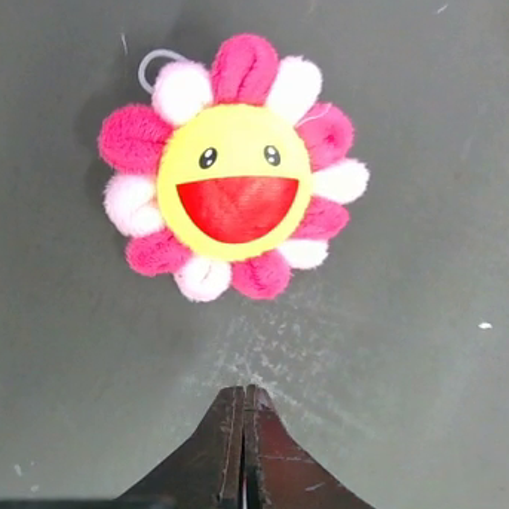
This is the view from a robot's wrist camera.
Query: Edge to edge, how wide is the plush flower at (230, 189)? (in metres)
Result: About 0.066 m
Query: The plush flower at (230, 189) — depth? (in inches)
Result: About 5.6 in
